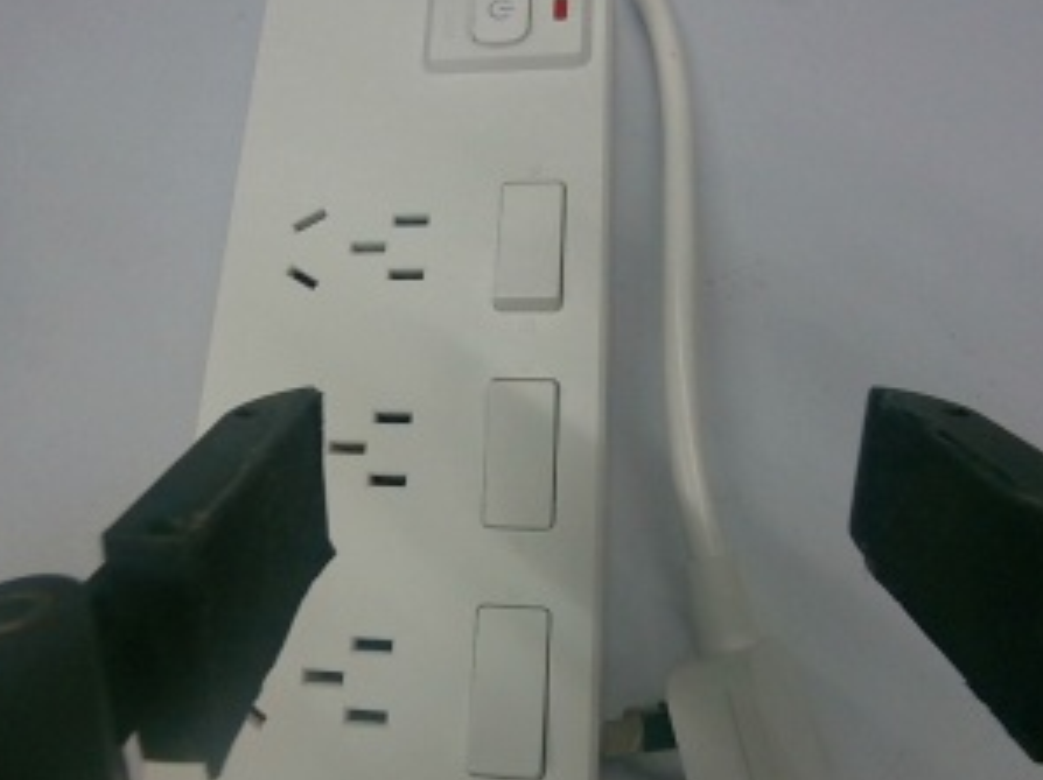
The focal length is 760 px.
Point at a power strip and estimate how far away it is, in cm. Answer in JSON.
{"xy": [414, 292], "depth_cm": 16.2}
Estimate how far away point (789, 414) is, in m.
0.17
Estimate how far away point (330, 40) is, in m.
0.18
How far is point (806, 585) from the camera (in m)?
0.16
